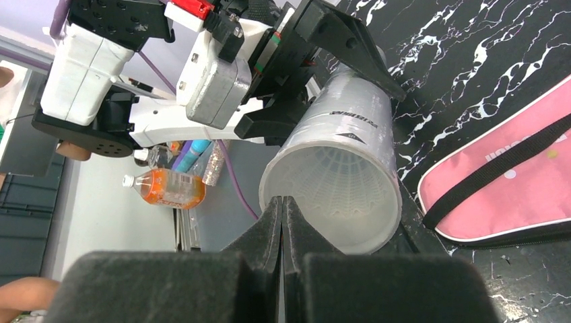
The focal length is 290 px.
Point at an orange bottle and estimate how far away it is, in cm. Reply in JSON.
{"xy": [167, 188], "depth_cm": 73.5}
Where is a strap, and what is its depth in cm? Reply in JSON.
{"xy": [536, 144], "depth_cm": 29.2}
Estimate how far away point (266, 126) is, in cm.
23.8
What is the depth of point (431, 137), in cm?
39.1
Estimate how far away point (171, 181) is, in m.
0.74
